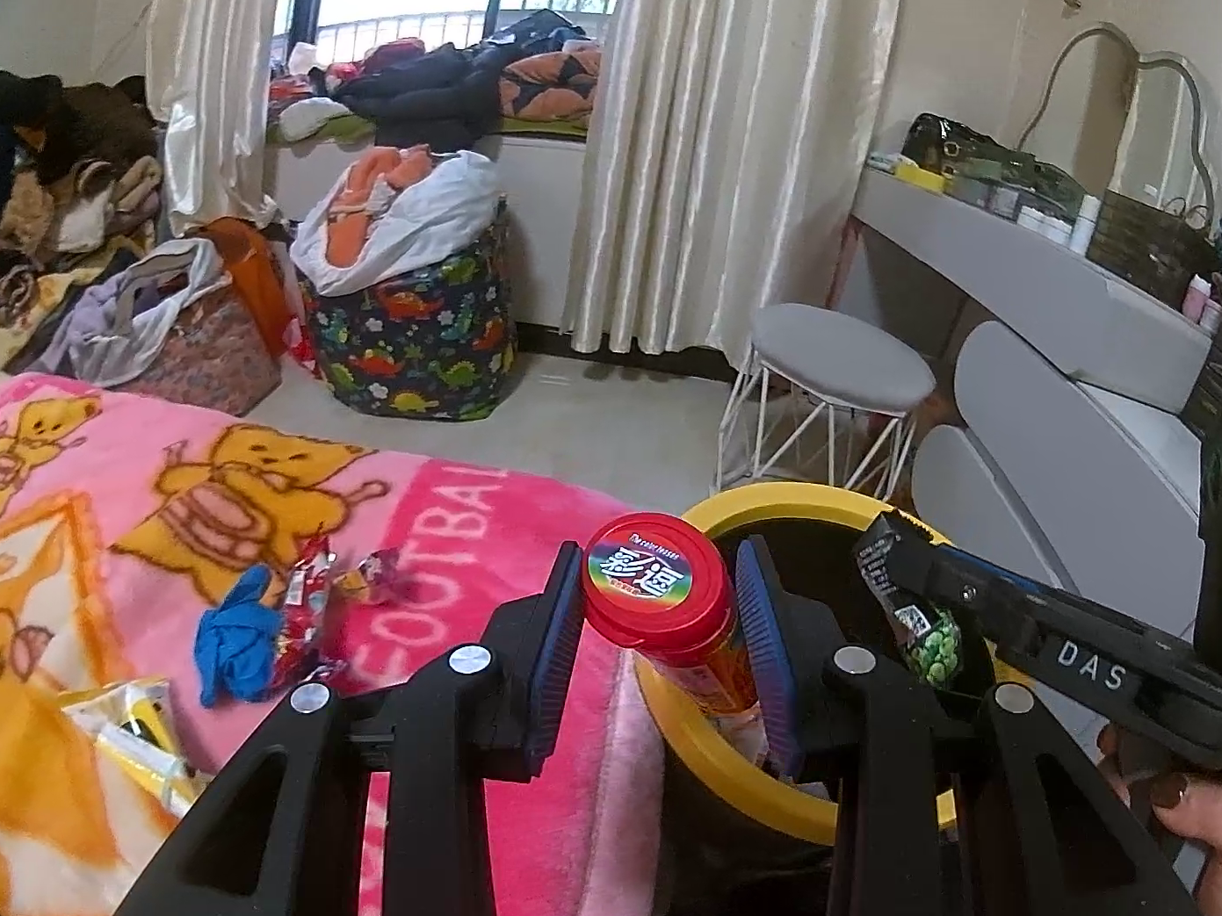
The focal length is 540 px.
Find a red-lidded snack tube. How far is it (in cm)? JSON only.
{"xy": [658, 591], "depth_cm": 10.7}
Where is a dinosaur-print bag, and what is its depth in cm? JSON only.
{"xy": [415, 345], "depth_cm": 107.4}
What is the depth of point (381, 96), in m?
1.153
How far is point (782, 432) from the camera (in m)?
1.408
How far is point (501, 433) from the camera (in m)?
1.248
